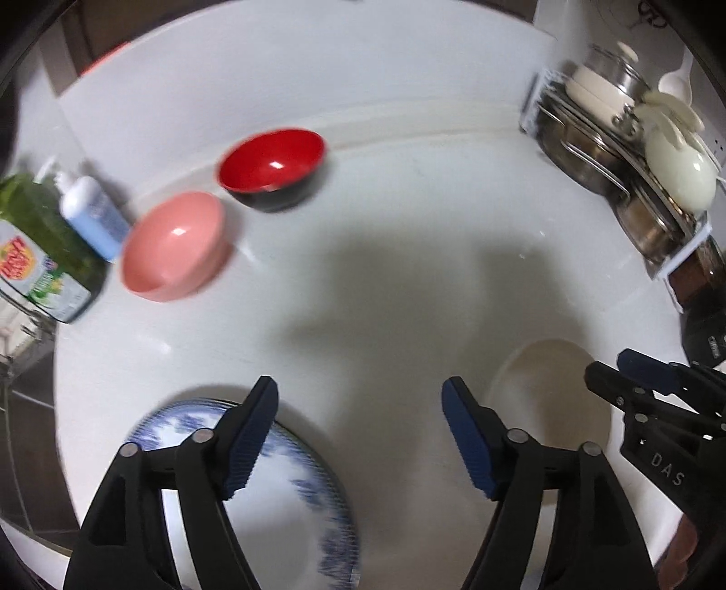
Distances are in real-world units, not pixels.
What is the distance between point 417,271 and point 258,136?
0.24 m

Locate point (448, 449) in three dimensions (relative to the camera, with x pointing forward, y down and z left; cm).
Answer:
(19.4, 11.4, -7.1)

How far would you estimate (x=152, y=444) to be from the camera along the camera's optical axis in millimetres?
165

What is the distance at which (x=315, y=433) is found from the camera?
7.88 inches

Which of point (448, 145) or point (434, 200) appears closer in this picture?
point (434, 200)

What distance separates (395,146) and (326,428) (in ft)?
1.23

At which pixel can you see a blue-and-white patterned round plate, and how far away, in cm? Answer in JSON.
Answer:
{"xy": [291, 490], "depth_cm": 16.2}

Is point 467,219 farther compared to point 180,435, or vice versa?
point 467,219

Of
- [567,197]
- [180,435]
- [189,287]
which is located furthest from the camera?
[567,197]

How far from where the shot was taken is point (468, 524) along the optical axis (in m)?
0.16

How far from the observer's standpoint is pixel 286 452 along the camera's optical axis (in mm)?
170

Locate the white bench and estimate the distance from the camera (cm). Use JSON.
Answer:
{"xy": [386, 236], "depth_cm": 28.3}

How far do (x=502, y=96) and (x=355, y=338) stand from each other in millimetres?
505

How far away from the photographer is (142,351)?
0.22 m

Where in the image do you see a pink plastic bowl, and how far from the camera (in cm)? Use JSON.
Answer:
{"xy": [175, 245], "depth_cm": 26.1}

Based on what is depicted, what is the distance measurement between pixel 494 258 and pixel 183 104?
0.40 m

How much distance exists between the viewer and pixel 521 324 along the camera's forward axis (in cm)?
24.1

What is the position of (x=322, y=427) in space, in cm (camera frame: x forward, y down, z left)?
(20.2, 9.4, 2.9)

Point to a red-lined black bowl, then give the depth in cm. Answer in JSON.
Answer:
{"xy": [272, 168], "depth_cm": 30.0}

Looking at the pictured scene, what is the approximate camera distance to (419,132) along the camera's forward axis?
1.226 ft

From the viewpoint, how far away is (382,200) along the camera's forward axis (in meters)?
0.31
